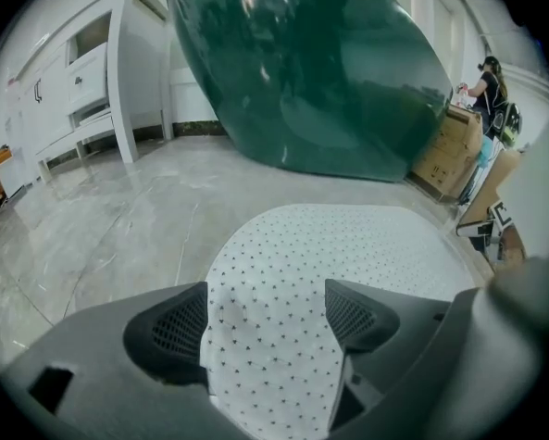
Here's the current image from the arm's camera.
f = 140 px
point (347, 262) depth from viewpoint:
20 cm
distance from point (208, 173) to point (347, 262):
39 cm
camera depth of point (208, 173):
36 cm
point (248, 336) depth from viewpoint:
11 cm
point (256, 338) to point (229, 253) straight line:
11 cm
